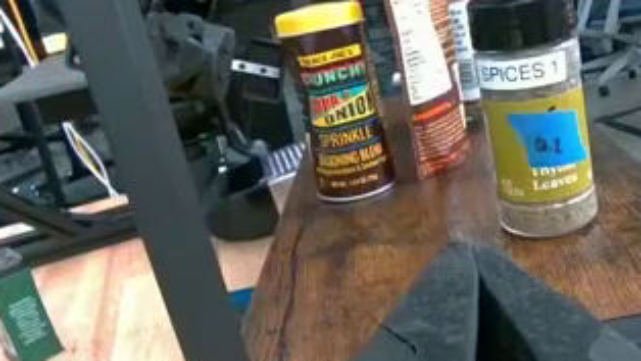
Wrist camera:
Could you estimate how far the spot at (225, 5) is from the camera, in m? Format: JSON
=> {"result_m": 0.613}
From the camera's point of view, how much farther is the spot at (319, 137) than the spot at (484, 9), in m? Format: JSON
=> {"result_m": 0.124}
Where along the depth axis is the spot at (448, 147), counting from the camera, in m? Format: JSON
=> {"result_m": 0.376}
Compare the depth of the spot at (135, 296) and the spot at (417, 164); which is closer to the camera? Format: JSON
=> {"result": "spot at (417, 164)"}
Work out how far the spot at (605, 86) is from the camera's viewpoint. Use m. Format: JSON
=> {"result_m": 3.518}
